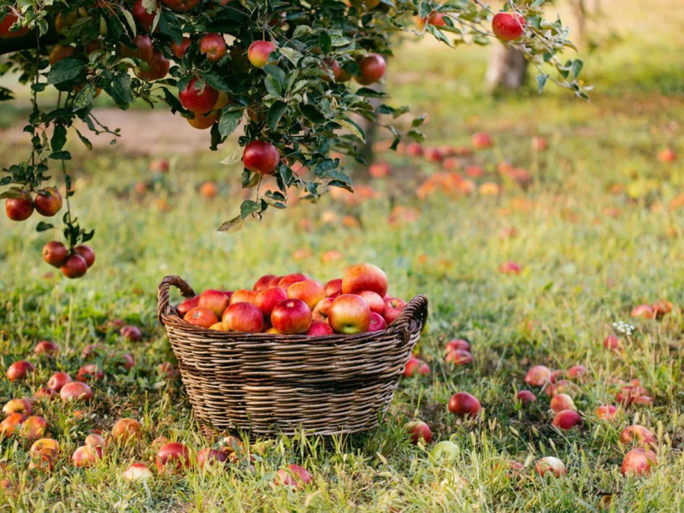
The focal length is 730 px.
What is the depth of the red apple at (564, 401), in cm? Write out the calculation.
Edges: (549, 406), (575, 406)
Physical size ≈ 9.4 cm
Size in the image = 575 − 549 = 26 px
Distance = focal length × physical size ÷ size in the image = 730 × 9.4 ÷ 26 = 263.9 cm
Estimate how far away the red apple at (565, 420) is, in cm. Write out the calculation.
Edges: (552, 419), (581, 419)
Physical size ≈ 10.2 cm
Size in the image = 581 − 552 = 29 px
Distance = focal length × physical size ÷ size in the image = 730 × 10.2 ÷ 29 = 256.8 cm
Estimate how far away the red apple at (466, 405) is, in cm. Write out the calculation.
Edges: (447, 405), (481, 405)
Physical size ≈ 12.2 cm
Size in the image = 481 − 447 = 34 px
Distance = focal length × physical size ÷ size in the image = 730 × 12.2 ÷ 34 = 261.9 cm
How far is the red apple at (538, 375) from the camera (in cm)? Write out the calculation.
Edges: (525, 376), (552, 375)
Physical size ≈ 10.7 cm
Size in the image = √((552 − 525)² + (376 − 375)²) = 27 px
Distance = focal length × physical size ÷ size in the image = 730 × 10.7 ÷ 27 = 289.3 cm
